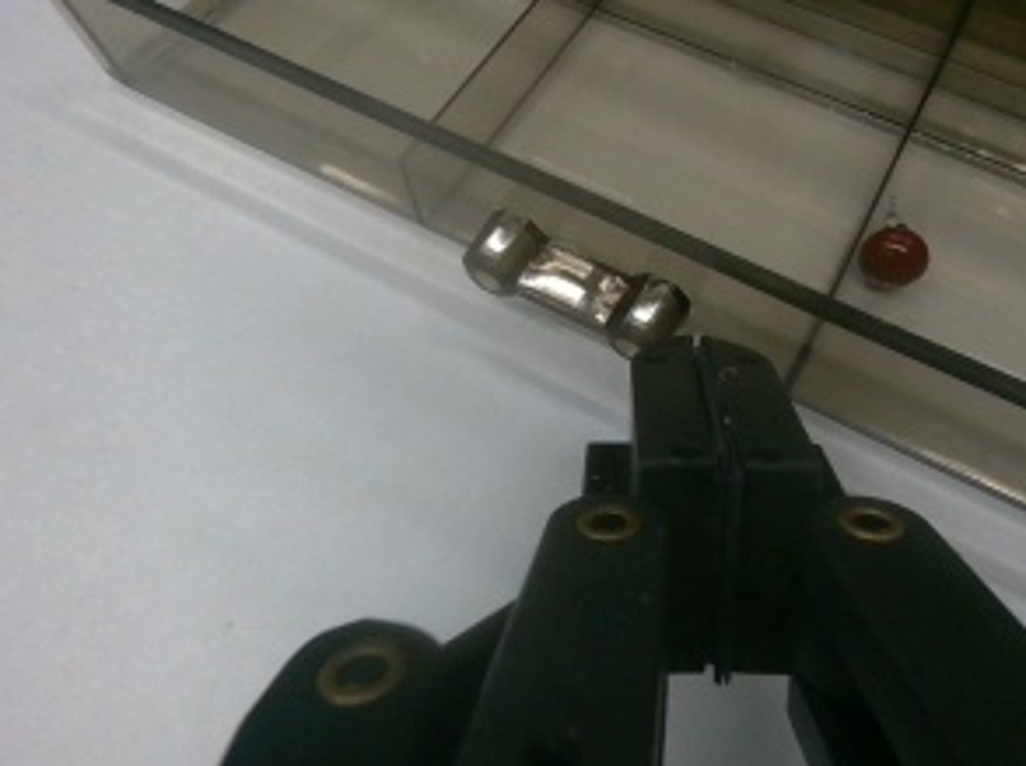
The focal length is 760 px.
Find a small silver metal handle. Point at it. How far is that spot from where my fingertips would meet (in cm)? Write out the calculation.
Where the fingertips would meet: at (678, 407), depth ≈ 11.2 cm
Small silver metal handle: at (628, 306), depth ≈ 11.3 cm
Forward = object depth - fingertip depth = 11.3 - 11.2 = 0.1 cm
Right of the fingertips ≈ -0.7 cm
Down from the fingertips ≈ -1.5 cm
Straight-line distance = √(forward² + right² + down²) = √(0.1² + (-0.7)² + (-1.5)²) = 1.7 cm
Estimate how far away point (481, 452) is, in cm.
12.0
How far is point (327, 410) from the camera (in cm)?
12.2
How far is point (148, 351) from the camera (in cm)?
12.7
